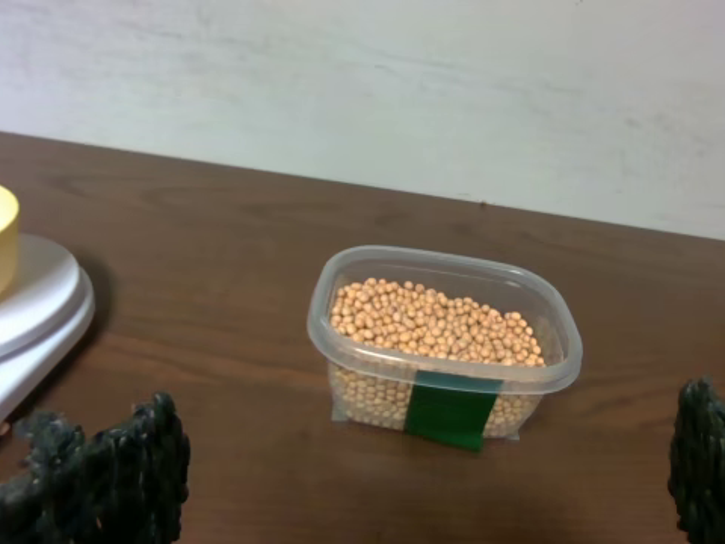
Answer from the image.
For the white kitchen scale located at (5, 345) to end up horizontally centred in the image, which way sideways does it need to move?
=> right
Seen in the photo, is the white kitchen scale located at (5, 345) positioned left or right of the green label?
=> left
